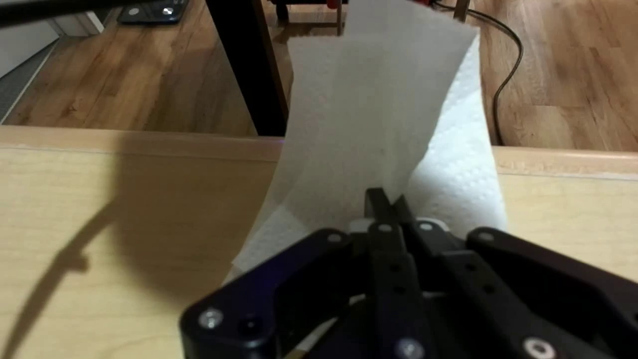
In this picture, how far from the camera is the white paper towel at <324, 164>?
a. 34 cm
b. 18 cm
b.
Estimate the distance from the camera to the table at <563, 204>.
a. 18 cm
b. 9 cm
a.
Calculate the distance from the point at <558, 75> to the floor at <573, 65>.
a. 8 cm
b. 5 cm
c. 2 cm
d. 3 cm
a.
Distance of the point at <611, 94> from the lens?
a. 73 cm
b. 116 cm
b.
